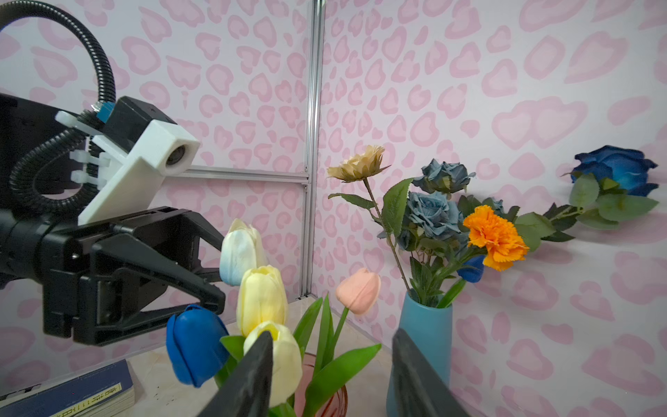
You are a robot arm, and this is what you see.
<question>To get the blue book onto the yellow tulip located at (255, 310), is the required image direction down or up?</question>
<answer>up</answer>
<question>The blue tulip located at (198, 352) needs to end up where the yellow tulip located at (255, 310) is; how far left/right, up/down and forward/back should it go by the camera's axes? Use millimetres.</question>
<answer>41 right / 31 up / 17 back</answer>
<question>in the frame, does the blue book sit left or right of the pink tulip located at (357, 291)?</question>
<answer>left</answer>
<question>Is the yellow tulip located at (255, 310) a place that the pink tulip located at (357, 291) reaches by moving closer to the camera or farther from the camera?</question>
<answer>closer</answer>
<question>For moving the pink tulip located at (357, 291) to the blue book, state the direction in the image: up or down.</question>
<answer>down</answer>
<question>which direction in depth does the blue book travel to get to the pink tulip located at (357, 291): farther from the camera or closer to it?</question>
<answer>closer</answer>
